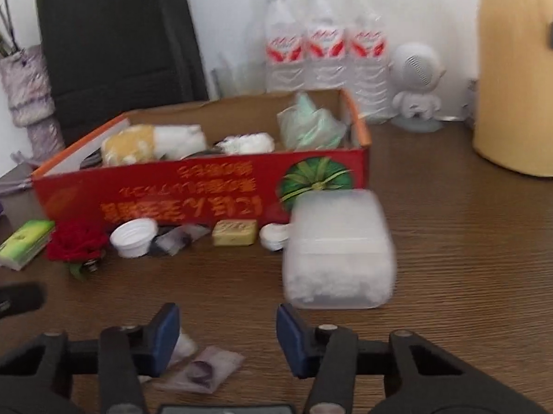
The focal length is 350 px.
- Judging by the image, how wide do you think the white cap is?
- ~40 millimeters
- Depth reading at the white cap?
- ~287 millimeters
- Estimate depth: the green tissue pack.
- ~308 millimeters
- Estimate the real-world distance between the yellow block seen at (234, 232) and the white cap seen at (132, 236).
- ~87 millimeters
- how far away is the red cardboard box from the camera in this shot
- ~279 millimeters
